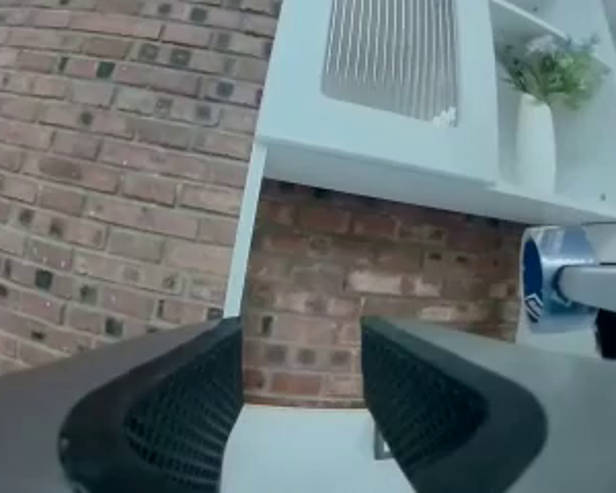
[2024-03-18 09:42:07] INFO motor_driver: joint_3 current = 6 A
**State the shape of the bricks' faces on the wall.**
Rectangular

**What is the distance between the camera and the red brick wall @ [37, 105]? Report lengths in mm.**
513

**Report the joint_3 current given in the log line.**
6 A

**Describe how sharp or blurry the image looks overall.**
Slightly soft and hazy

**How far back from the lens is the surface at [17, 120]? Report lengths in mm.**
506

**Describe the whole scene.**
A pale cabinet unit with a ribbed door panel and open shelves stands against a brick-patterned wall, with a white vase of flowers on a shelf. Two dark gripper fingers reach in from the bottom over a pale surface. On the right, a blue and white object sits by what looks like another gripper or tool.

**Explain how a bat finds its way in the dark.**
Many bats use echolocation, making high-pitched calls and listening for the echoes.

